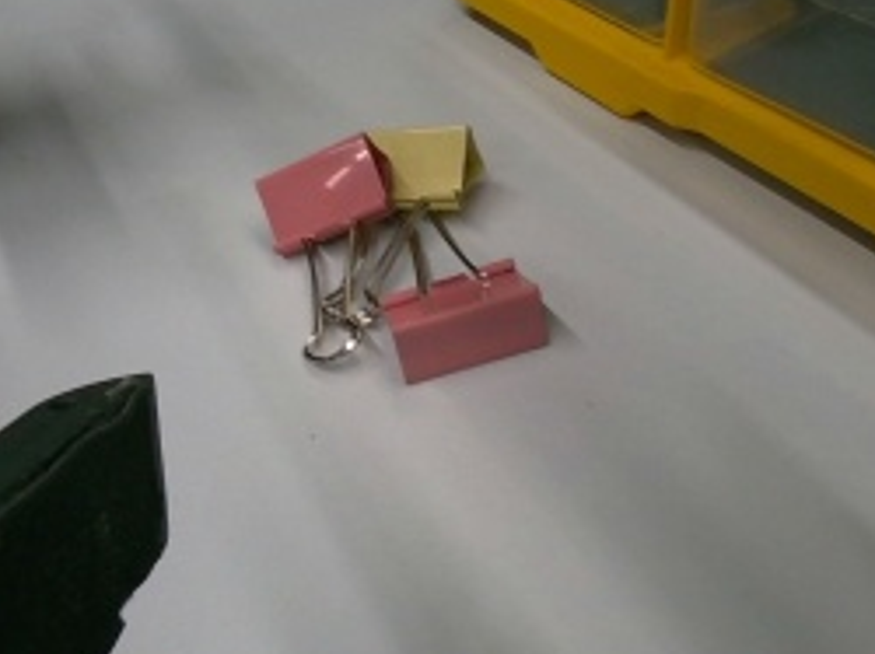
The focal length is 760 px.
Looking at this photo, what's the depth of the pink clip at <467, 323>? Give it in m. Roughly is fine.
0.21 meters from the camera.

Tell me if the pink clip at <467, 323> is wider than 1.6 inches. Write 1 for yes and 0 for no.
0

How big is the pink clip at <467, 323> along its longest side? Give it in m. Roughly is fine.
0.04 meters or so.

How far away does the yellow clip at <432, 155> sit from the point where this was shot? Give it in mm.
It's about 251 millimeters away.

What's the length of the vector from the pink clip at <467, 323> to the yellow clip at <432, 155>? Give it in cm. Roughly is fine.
Roughly 7 centimeters.

